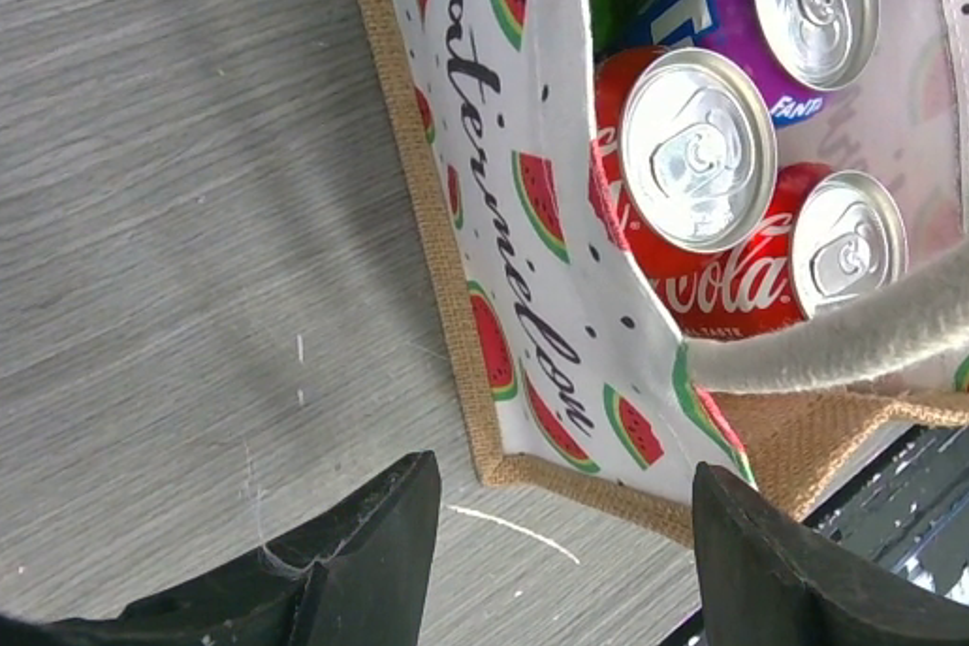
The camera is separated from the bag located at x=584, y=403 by 212 millimeters.
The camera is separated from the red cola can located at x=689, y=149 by 195 millimeters.
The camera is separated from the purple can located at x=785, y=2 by 209 millimeters.
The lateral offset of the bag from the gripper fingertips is 5 millimeters right.
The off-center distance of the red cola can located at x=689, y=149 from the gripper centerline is 33 millimeters right.
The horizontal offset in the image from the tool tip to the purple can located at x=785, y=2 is 62 millimeters right.
